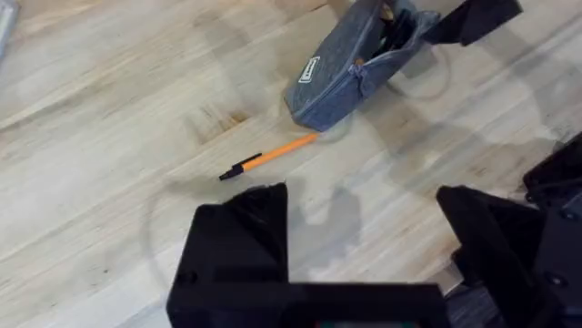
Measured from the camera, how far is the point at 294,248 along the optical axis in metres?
0.44

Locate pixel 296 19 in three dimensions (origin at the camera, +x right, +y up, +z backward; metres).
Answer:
(0.012, 0.213, -0.478)

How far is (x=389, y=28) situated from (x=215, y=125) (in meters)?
0.27

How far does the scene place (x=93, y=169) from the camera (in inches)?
16.24

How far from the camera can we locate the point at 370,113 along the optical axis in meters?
0.48

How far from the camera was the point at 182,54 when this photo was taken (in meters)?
0.45

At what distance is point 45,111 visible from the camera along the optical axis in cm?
41.0

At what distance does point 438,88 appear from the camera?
0.51m

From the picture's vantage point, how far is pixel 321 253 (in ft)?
1.48

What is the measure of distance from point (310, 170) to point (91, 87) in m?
0.30

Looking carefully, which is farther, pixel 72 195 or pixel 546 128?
pixel 546 128

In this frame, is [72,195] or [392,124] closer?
[72,195]

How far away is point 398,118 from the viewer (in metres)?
0.49

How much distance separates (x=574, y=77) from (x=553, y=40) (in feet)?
0.23

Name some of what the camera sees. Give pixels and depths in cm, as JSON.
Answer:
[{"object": "pen", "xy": [268, 157], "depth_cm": 44.7}]

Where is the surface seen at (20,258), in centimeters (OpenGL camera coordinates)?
(-31.6, -10.7, -39.0)

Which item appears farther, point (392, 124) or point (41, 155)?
point (392, 124)

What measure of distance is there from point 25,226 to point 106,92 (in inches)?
7.37
